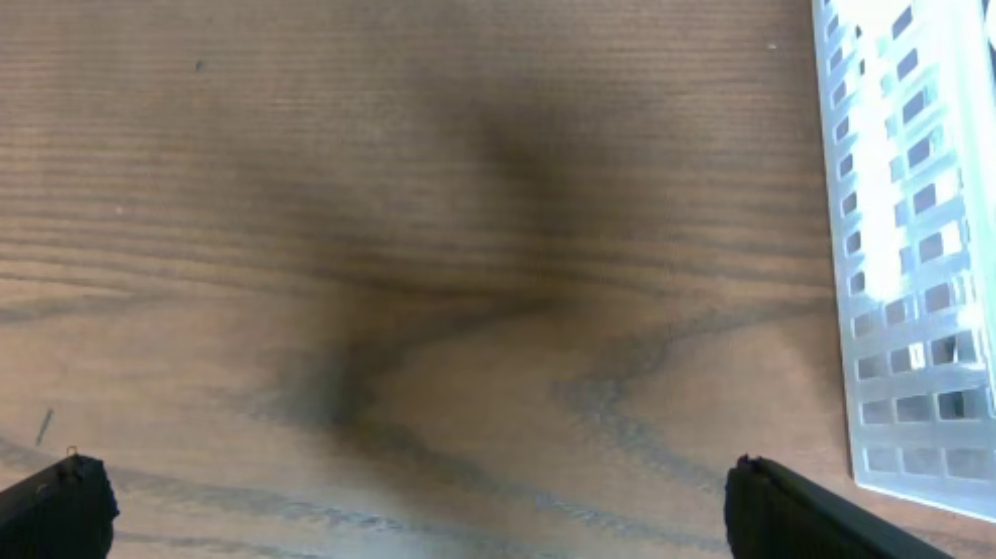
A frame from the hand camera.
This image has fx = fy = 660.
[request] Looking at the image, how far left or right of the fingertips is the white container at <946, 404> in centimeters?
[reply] right by 13.7
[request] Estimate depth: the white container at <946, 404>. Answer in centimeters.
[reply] 16.5
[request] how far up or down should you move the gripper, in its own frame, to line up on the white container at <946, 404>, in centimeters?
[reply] down by 3.3
